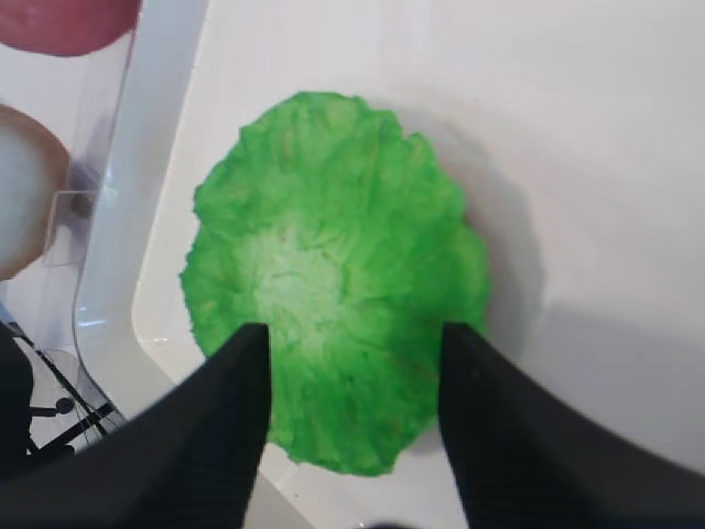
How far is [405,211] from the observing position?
14.9 centimetres

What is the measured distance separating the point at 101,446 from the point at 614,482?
0.207ft

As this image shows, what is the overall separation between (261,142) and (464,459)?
0.122 meters

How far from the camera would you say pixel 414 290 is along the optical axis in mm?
149

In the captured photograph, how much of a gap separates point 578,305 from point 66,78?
290 millimetres

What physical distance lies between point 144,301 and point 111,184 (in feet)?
0.203

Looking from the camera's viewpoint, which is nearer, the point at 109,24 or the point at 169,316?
the point at 109,24

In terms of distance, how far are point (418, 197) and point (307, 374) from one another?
0.234ft

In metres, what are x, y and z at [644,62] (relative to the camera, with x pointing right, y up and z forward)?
(0.070, 0.045, 0.132)

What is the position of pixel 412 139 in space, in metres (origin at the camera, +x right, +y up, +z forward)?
(0.016, 0.030, 0.147)

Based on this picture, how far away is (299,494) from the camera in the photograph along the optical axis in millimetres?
213

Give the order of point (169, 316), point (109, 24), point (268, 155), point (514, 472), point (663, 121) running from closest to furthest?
point (514, 472), point (663, 121), point (268, 155), point (109, 24), point (169, 316)

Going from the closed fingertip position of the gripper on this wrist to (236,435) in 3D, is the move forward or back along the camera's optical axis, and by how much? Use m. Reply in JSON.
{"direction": "back", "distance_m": 0.029}

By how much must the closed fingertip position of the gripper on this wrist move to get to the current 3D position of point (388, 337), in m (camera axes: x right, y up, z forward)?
(0.010, -0.001, 0.033)

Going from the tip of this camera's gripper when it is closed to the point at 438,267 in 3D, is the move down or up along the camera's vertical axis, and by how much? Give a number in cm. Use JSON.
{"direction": "up", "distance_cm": 2.0}

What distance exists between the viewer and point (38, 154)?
26.3 centimetres

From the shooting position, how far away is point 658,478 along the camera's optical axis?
0.061m

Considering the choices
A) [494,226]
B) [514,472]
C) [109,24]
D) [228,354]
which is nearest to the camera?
[514,472]

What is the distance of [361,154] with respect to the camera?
15.7 centimetres

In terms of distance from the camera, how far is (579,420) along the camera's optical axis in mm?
79

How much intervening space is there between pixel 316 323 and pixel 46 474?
11.3 cm

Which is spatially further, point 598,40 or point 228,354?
point 598,40

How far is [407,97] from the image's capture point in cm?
17.3

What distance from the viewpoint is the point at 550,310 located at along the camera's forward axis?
5.92 inches

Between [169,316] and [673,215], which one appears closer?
[673,215]

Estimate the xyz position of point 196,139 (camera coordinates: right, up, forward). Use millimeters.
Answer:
(-70, 48, 238)

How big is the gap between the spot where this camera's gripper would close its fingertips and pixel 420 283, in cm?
3.5
